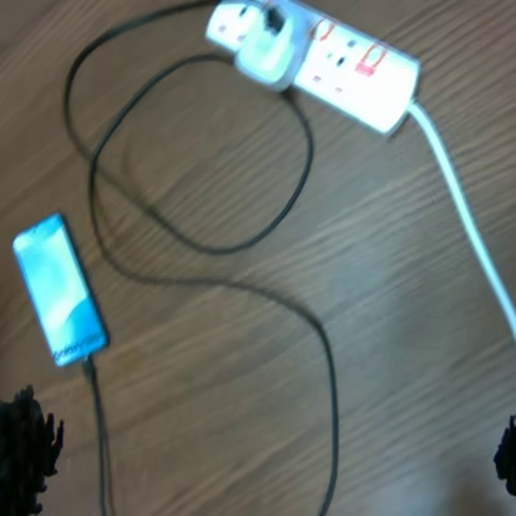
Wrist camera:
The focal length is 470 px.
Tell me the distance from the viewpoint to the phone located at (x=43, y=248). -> 20.3 in
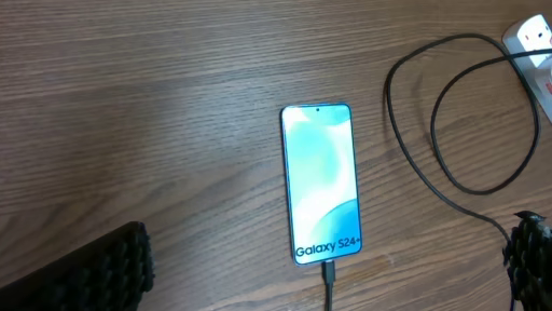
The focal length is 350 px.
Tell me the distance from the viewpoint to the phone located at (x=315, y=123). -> 14.1 in
